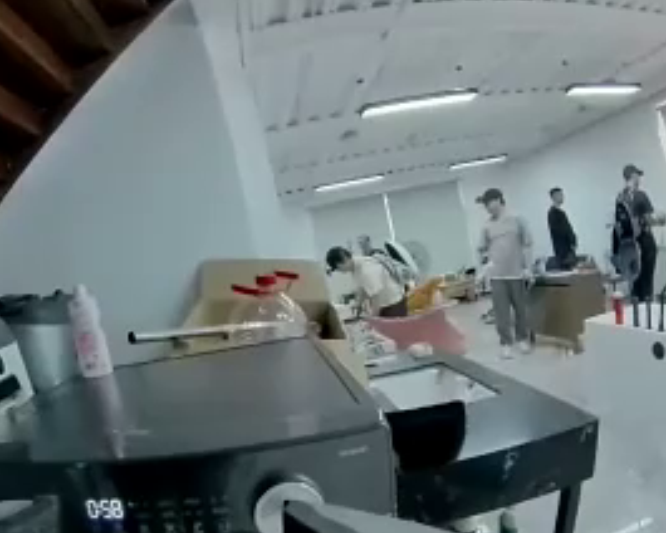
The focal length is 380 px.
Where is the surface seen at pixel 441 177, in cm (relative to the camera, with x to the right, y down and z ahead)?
(161.7, -129.9, 602.6)

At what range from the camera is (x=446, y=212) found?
640.0cm

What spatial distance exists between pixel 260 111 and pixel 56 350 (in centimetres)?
330.0

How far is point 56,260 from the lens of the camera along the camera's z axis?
152.8cm

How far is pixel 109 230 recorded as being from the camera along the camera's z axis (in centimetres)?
161.5

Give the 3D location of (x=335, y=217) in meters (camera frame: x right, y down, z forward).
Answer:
(0.053, -0.789, 6.473)

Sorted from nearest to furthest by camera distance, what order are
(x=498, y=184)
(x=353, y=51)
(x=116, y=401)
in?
(x=116, y=401), (x=353, y=51), (x=498, y=184)

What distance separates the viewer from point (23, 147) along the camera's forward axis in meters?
1.460

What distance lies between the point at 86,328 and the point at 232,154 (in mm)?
1311

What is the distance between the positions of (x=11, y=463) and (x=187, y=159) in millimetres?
1683

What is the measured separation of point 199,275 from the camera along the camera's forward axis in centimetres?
171.7

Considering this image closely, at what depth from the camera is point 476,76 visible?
4154 millimetres

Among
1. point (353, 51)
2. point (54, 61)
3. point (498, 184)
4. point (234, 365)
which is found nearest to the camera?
point (234, 365)

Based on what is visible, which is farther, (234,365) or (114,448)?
(234,365)

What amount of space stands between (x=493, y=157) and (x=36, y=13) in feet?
20.687

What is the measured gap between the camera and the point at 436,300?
556.9cm

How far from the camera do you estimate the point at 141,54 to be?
1664 mm

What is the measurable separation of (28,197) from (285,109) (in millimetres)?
2891

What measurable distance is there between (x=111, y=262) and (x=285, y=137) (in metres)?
3.307

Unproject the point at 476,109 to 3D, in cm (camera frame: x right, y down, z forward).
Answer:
(188.3, -194.4, 504.7)

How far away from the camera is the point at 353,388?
0.465m

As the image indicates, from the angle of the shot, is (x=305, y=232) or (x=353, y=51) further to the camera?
(x=305, y=232)

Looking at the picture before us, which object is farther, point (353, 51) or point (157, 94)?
point (353, 51)
